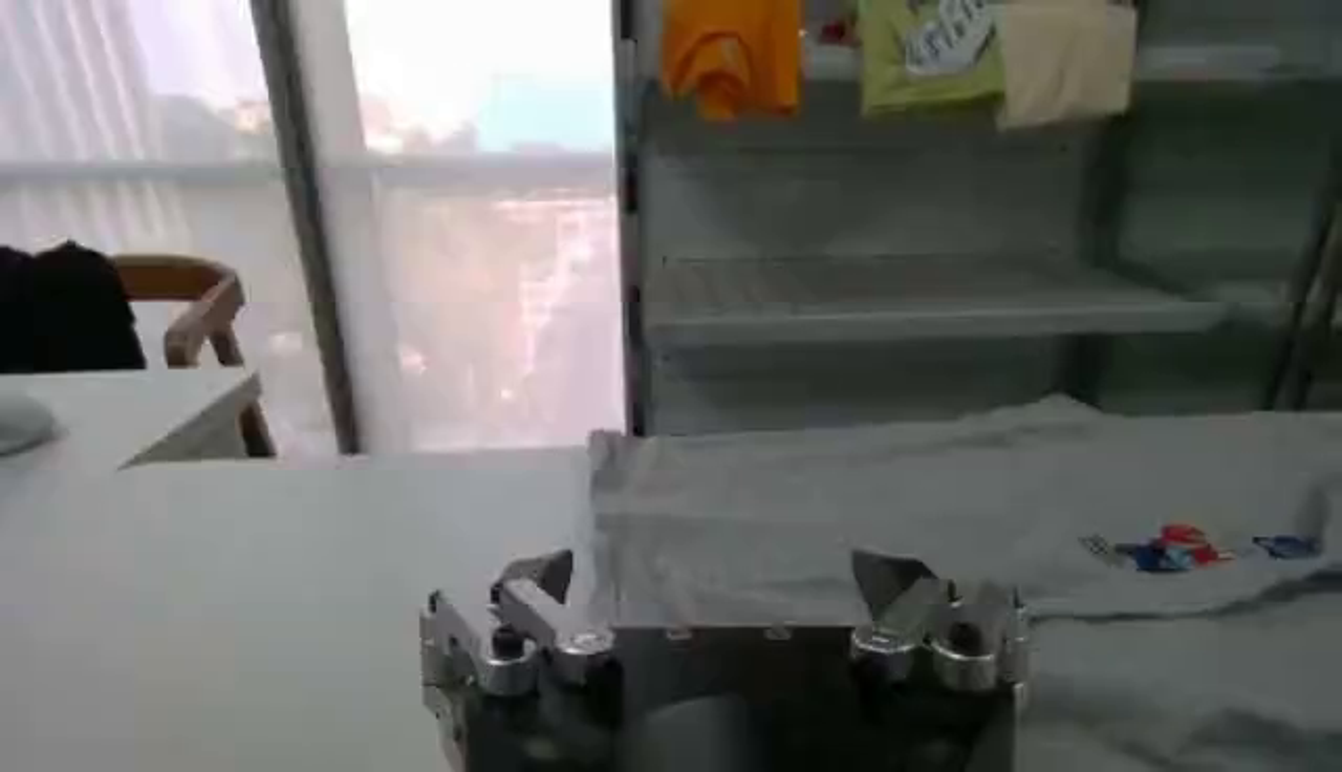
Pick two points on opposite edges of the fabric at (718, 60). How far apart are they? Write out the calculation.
Actual span: about 18.1 cm
Edge pixels: (661, 60), (799, 60)
Span in the image = 799 - 661 = 138 px
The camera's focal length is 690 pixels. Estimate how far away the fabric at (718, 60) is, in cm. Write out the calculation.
Distance from the camera = focal length * actual span / span in the image = 690 * 18.1 / 138 = 90.5 cm
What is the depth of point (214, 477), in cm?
44.4
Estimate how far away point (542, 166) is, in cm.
149.4
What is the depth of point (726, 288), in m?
1.177
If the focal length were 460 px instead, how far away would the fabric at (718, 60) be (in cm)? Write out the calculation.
Distance from the camera = focal length * actual span / span in the image = 460 * 18.1 / 138 = 60.3 cm
